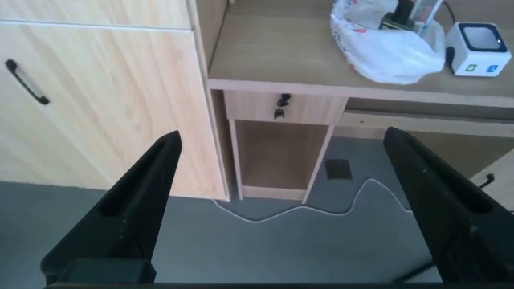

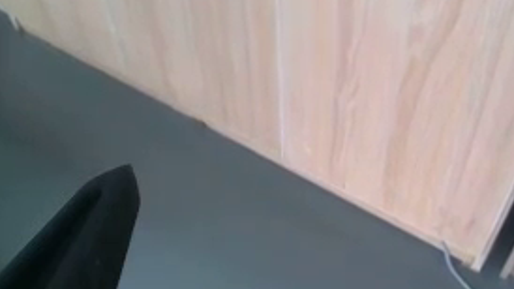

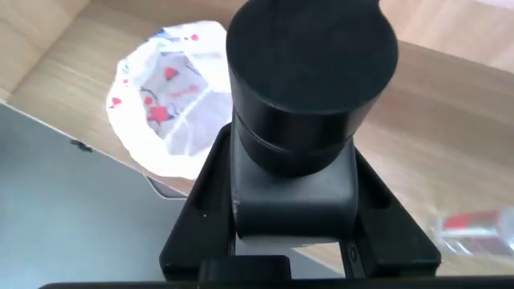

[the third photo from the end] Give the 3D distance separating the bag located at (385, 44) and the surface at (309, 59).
16.3 centimeters
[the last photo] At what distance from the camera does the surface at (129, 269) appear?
109.5 centimeters
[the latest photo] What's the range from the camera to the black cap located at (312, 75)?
4.9 centimeters
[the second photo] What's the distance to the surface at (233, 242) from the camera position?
121.8 centimeters
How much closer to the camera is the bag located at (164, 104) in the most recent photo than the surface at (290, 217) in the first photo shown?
58.1 centimeters
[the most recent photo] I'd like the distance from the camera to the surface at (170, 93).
54.3 centimeters
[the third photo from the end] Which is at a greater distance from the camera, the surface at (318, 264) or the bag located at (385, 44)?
the surface at (318, 264)
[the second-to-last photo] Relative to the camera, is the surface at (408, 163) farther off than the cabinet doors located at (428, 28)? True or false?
true
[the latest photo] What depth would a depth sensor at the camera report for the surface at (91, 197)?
120.5 centimeters
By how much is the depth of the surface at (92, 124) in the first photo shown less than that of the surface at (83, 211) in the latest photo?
45.4 centimeters
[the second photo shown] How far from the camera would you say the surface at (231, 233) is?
123.1 centimeters
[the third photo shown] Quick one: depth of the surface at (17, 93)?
58.9 centimeters
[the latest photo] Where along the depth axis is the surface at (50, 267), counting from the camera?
111.8 centimeters
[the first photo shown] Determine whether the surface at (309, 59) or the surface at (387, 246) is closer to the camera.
the surface at (309, 59)
